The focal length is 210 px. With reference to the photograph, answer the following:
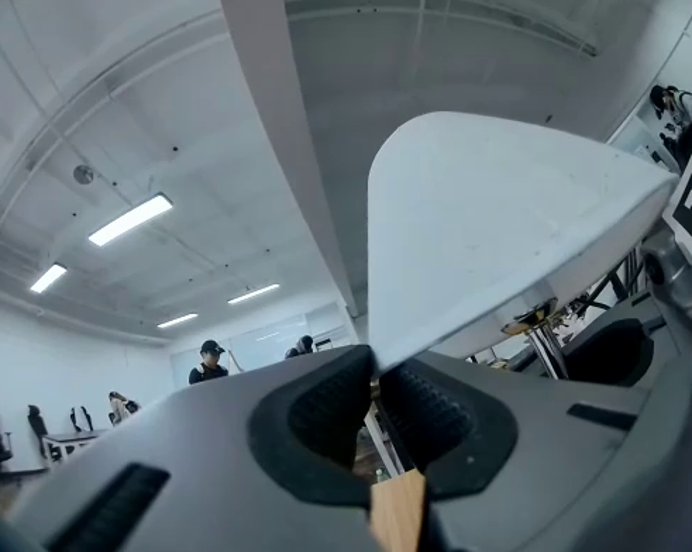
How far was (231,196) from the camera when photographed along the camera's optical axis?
301.7 cm

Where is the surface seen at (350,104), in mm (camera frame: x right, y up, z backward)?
(0, 2124, -2159)

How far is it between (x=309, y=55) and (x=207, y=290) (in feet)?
18.407

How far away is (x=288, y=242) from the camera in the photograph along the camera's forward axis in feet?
15.428

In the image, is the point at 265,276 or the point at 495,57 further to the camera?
the point at 265,276

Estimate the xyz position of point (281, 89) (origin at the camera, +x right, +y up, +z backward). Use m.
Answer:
(-0.330, 0.843, -0.755)

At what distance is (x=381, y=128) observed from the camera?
2606mm

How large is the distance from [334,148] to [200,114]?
5.849ft

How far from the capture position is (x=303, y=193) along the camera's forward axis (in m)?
1.461

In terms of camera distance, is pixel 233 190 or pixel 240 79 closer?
pixel 240 79

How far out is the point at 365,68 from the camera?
1747 mm

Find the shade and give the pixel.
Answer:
(517, 230)

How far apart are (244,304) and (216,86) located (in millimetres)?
4936

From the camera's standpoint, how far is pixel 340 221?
4.377 m

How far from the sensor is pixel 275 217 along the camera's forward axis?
3.811 m

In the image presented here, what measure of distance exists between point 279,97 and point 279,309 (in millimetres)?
5357

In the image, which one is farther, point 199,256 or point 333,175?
point 199,256

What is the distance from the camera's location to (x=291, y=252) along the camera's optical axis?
5083 millimetres
